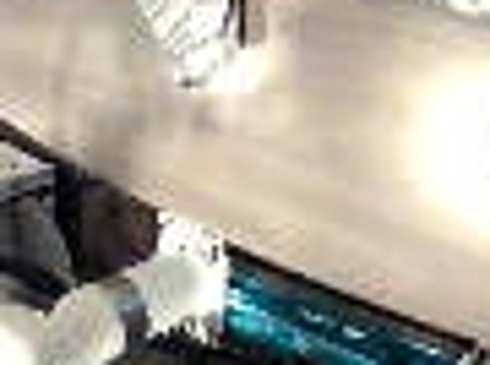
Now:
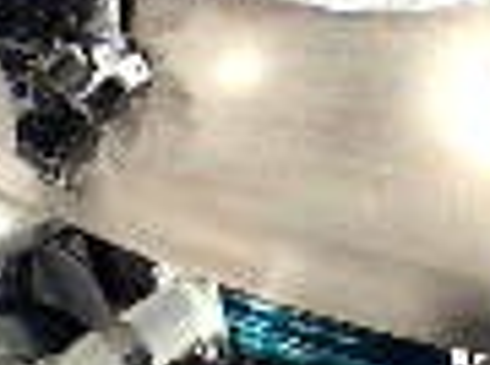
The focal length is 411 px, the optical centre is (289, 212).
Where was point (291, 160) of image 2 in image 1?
[365, 140]
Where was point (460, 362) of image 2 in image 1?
out of view
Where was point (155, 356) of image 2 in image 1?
[151, 320]
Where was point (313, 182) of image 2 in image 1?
[382, 164]
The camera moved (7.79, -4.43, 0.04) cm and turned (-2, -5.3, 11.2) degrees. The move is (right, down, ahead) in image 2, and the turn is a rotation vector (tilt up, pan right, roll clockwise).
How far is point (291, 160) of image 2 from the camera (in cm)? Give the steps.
Same point in image 1: (365, 140)
Lens distortion: small
Corrected for the turn = (365, 140) rotated by (2, 5.3, -11.2) degrees = (388, 106)
Disparity in x = 388 - 291 = 97 px
Pixels from centre = 388 - 289 = 99 px
Depth = (focal length × move right - pixels from centre × move ahead) / disparity = (411 × 7.79 - 99 × 0.04) / 97 = (3201.69 - 3.96) / 97 = 3197.73 / 97 = 33.0 cm
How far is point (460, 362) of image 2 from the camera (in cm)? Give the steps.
Same point in image 1: out of view, so can't triangulate
Depth ≈ 40.0 cm
